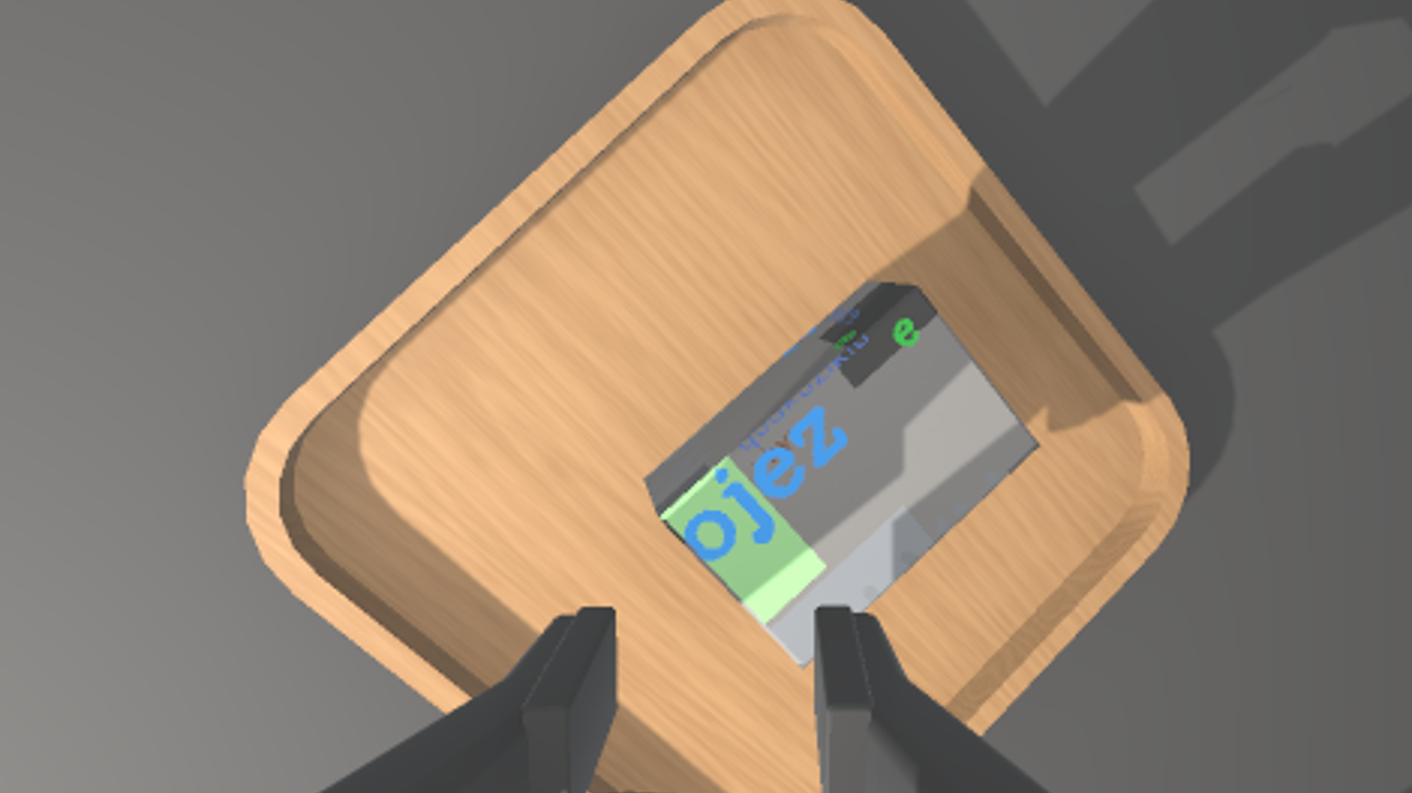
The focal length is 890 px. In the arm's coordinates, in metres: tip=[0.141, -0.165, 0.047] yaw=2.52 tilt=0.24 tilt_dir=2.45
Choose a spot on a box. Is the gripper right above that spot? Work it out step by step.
Box: at (839, 464)
Going straight down, the gripper lands at: (686, 583)
Gap right in the image ≈ 0.023 m
Gap up in the image ≈ 0.030 m
Image right, in the arm's axes = (cos(yaw), sin(yaw)) = (cos(2.52), sin(2.52)) = (-0.813, 0.582)
Image up, in the arm's axes = (-sin(yaw), cos(yaw)) = (-0.582, -0.813)
Move = gap right × image right + gap up × image up = 0.023 × (-0.813, 0.582) + 0.030 × (-0.582, -0.813) = (-0.036, -0.011) m
New position = tip + move = (0.141, -0.165) + (-0.036, -0.011) = (0.105, -0.176) m
Distance to move = √((-0.036)² + (-0.011)²) = 0.038 m
Lined up (within 0.02 m)? 0.038 ≥ 0.02, so no
